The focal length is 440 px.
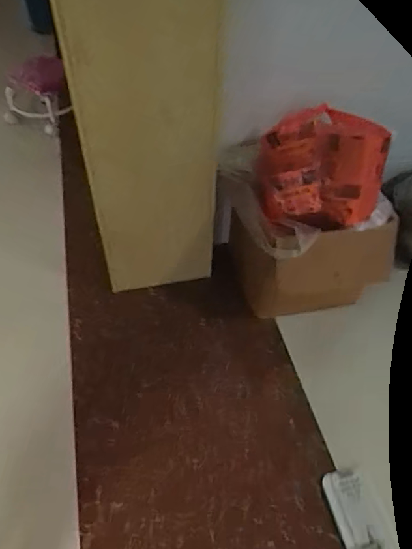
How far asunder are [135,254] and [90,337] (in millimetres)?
279

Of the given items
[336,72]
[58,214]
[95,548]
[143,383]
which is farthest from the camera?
[58,214]

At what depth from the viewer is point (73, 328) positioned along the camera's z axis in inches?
50.54

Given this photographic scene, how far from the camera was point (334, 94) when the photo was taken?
1099 mm

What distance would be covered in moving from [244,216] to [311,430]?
1.849 ft

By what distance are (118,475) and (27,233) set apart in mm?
1319

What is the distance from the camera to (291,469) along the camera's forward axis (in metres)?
0.979

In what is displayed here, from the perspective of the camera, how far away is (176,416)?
1102 millimetres

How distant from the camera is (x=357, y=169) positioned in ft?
2.989

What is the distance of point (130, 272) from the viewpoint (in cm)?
134.7

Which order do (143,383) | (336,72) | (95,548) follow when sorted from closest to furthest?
(95,548)
(336,72)
(143,383)

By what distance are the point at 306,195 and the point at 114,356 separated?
676 mm

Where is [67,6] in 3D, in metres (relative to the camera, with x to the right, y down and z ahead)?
(-0.242, -0.469, 0.764)

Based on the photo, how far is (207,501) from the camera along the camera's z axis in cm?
96.2

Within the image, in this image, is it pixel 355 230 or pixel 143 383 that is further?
pixel 143 383

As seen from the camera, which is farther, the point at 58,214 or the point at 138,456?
the point at 58,214

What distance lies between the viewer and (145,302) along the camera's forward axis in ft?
4.344

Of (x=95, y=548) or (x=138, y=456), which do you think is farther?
(x=138, y=456)

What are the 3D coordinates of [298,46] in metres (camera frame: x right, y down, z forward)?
(0.195, -0.478, 0.917)

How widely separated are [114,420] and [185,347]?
269 mm

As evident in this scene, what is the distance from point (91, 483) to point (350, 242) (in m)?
0.797

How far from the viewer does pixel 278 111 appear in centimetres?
117.7

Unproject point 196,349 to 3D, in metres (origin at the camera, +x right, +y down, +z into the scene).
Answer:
(-0.026, 0.209, 1.216)
